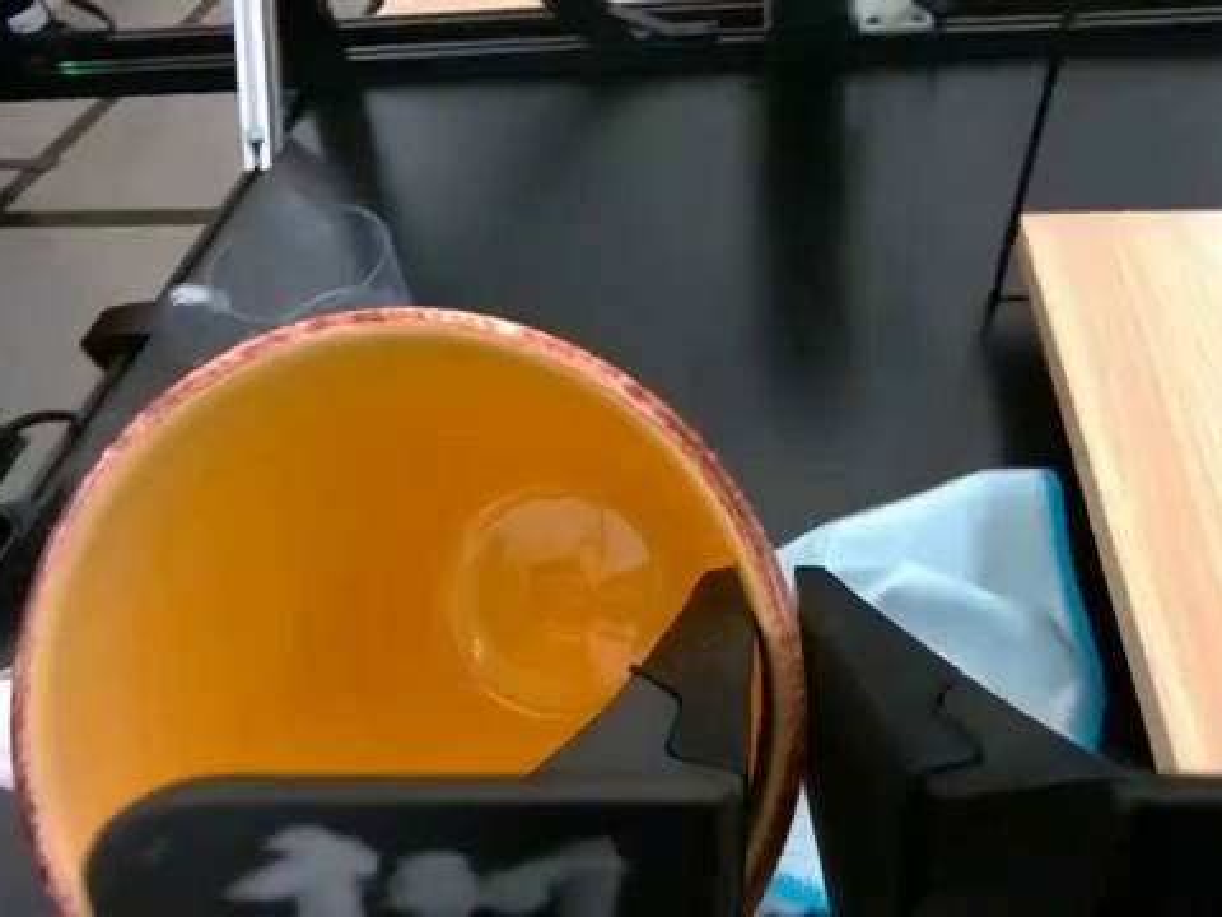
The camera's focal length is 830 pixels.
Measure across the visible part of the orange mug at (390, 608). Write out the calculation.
Real size ≈ 8.5 cm
Endpoints: (29, 614), (790, 602)
Apparent size = √((790 - 29)² + (614 - 602)²) = 761 px
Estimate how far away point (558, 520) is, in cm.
14.0
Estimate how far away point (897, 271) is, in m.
0.425
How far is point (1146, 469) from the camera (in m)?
0.287
